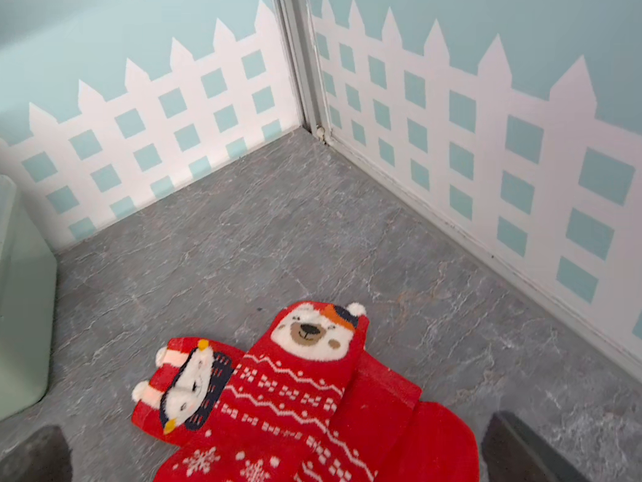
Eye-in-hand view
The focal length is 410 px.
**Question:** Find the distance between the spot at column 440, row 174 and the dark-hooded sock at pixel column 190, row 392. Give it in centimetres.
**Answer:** 31.2cm

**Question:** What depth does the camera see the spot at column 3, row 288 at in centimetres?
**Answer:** 32.2cm

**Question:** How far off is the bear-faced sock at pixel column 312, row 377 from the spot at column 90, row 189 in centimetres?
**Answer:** 40.9cm

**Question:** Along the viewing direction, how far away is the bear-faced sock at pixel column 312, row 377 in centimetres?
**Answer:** 30.5cm

